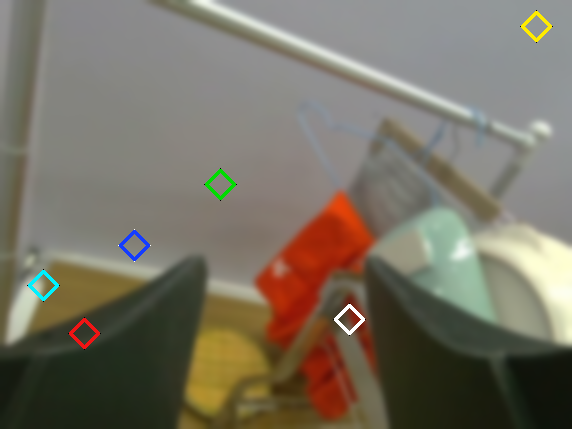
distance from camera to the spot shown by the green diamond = 747 mm
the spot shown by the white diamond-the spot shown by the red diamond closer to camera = the spot shown by the red diamond
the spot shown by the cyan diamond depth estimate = 677 mm
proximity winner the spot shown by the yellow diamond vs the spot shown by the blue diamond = the spot shown by the yellow diamond
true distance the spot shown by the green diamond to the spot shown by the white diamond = 450 mm
